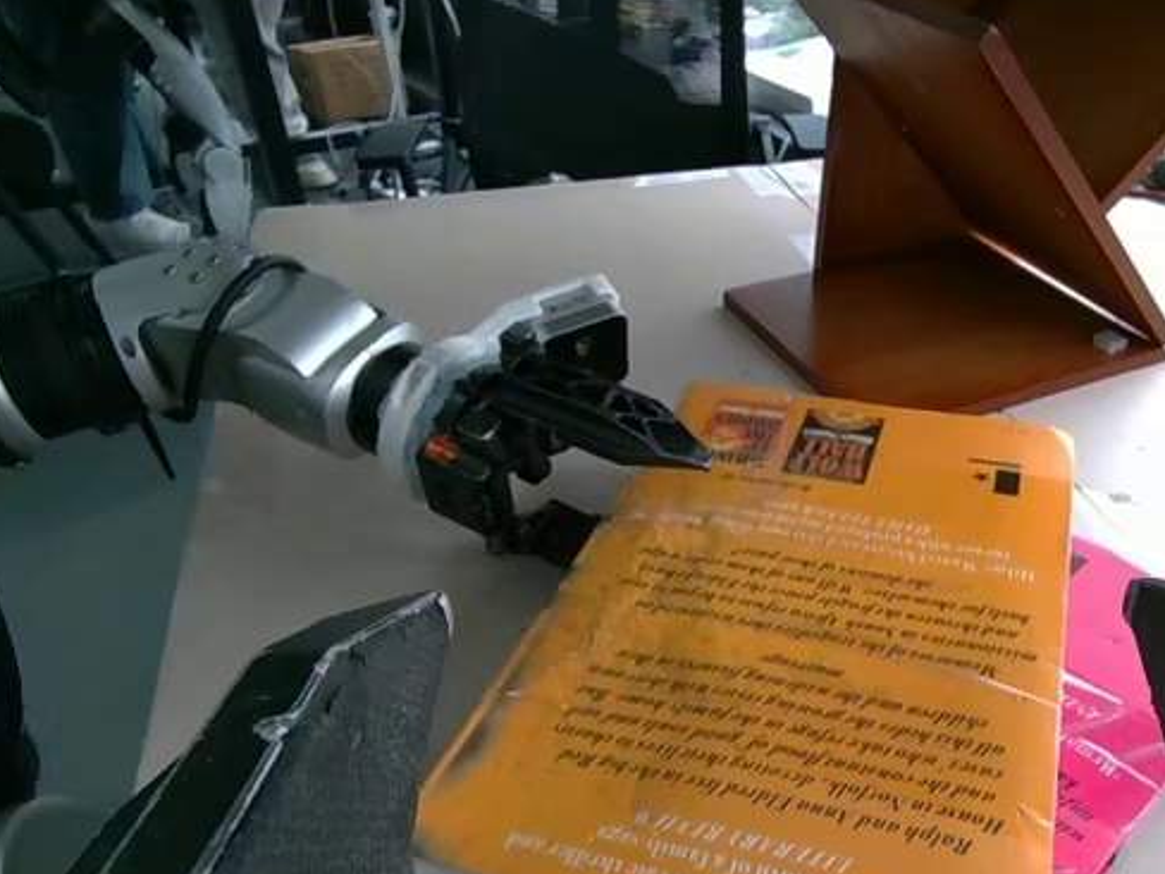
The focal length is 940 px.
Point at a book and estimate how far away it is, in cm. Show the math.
Location: (755, 765)
Edge pixels: (502, 678), (1057, 746)
Span in pixels = √((1057 − 502)² + (746 − 678)²) = 559 px
Real span ≈ 14.0 cm
Distance = focal length × real span ÷ span in pixels = 940 × 14.0 ÷ 559 = 23.5 cm
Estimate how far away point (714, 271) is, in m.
0.578
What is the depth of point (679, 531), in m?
0.290
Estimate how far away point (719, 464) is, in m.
0.315
